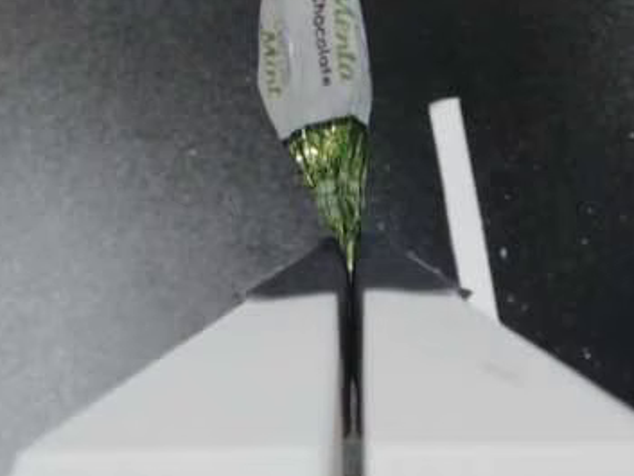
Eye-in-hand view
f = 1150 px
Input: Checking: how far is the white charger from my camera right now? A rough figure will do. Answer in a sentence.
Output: I don't see a white charger.
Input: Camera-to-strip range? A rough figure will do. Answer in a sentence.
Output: From where the picture was taken, the strip is about 401 mm away.
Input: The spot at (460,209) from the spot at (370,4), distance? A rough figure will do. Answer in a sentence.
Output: The distance from the spot at (460,209) to the spot at (370,4) is 86 mm.
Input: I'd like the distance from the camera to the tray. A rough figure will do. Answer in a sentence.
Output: I can't spot any tray.
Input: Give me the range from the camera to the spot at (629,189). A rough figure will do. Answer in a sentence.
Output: The distance from the camera to the spot at (629,189) is 391 mm.
